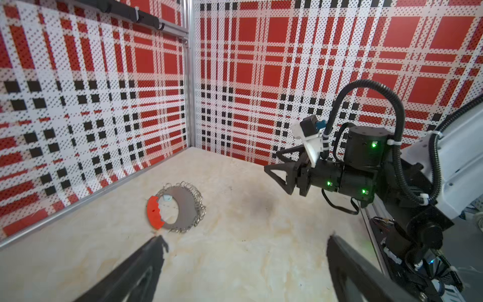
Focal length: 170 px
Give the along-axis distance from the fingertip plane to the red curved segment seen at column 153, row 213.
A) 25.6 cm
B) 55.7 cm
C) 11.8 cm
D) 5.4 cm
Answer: A
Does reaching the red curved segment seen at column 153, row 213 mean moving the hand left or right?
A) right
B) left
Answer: B
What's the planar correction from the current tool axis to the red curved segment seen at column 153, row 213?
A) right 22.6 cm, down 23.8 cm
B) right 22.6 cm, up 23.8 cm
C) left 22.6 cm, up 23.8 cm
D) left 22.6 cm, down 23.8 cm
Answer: D
